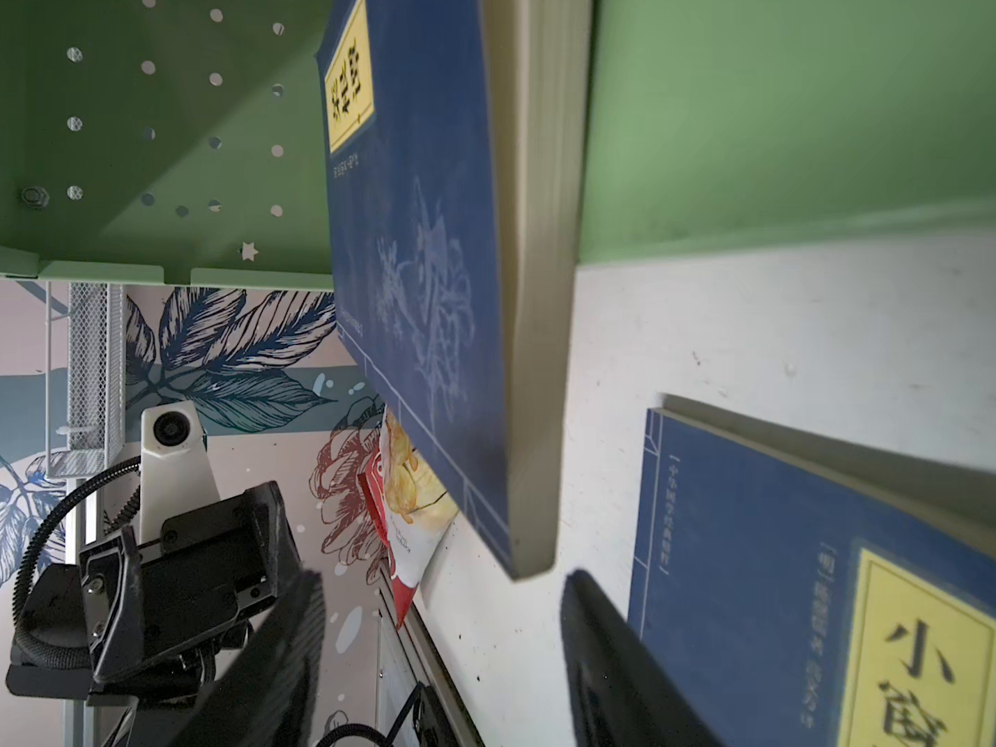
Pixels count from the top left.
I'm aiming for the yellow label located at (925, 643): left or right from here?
right
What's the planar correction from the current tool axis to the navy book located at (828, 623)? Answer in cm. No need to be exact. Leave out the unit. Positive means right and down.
[12, 5]
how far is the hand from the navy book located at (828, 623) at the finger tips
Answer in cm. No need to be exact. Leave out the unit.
13
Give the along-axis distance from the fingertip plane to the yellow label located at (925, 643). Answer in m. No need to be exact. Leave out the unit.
0.01
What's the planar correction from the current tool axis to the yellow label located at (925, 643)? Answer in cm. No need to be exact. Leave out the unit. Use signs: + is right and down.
[12, 3]
